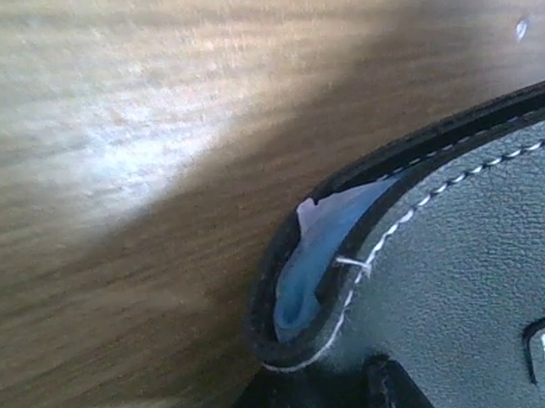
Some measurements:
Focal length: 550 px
From the viewpoint of this photo, the surface at (414, 292) is eight centimetres away.
Given the surface at (345, 354) and the surface at (16, 83), the farther one from the lens is the surface at (345, 354).
The distance from the camera to the surface at (419, 56) is ten centimetres.
The direct distance between the surface at (16, 83) and the surface at (345, 354) works out to five centimetres.
